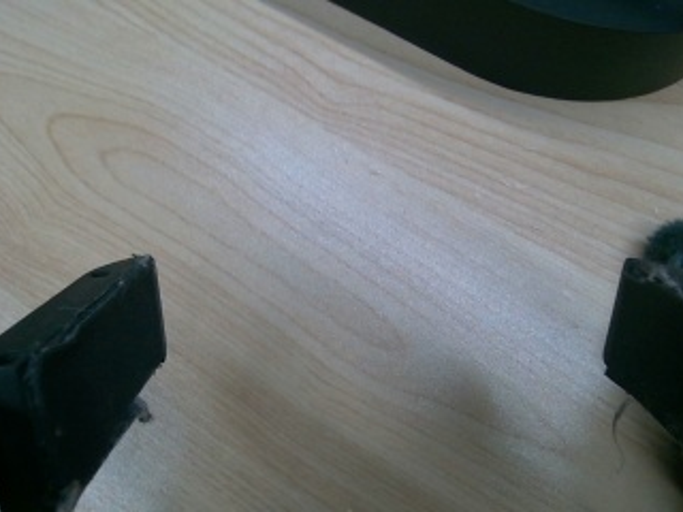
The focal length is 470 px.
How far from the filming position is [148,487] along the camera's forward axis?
0.107 m

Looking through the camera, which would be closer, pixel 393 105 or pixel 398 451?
pixel 398 451

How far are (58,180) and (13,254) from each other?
0.025 meters

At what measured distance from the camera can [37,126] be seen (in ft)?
0.462

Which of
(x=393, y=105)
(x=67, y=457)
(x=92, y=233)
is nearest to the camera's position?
(x=67, y=457)

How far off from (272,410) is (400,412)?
1.26 inches

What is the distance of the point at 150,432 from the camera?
0.111 meters

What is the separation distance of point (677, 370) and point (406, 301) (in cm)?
6.6

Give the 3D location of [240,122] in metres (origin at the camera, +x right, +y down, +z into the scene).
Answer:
(-0.032, -0.042, 0.146)

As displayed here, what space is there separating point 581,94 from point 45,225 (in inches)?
6.75

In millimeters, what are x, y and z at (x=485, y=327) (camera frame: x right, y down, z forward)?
(39, 19, 126)

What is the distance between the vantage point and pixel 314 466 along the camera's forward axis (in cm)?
11.1

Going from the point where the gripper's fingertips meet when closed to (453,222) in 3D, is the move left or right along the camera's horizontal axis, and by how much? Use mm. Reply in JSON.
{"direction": "right", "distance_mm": 24}

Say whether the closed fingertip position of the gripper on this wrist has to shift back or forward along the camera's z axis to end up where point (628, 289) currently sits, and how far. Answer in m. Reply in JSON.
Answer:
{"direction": "back", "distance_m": 0.033}

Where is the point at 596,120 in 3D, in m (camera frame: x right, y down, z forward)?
(0.086, -0.046, 0.155)

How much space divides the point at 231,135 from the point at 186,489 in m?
0.099

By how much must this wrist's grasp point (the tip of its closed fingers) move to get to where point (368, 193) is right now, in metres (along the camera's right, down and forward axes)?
(-0.001, -0.025, 0.027)

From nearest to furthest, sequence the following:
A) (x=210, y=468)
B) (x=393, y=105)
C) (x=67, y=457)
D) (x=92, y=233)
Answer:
(x=67, y=457)
(x=210, y=468)
(x=92, y=233)
(x=393, y=105)

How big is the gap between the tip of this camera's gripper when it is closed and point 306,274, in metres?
0.025

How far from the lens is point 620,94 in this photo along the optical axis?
156 mm

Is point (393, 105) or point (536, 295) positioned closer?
point (536, 295)

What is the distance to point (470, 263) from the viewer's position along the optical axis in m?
0.133

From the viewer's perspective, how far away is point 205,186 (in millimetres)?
137

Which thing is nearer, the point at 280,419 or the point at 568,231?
the point at 280,419

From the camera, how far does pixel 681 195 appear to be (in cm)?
14.6

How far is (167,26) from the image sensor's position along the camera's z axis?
0.520ft
